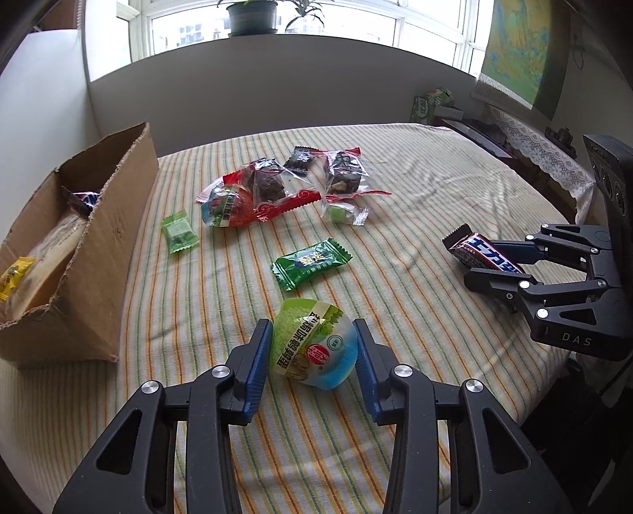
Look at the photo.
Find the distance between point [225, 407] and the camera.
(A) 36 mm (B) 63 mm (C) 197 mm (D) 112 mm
B

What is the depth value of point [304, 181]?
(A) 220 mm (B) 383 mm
A

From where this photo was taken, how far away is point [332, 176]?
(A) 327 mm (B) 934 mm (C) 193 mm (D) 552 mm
C

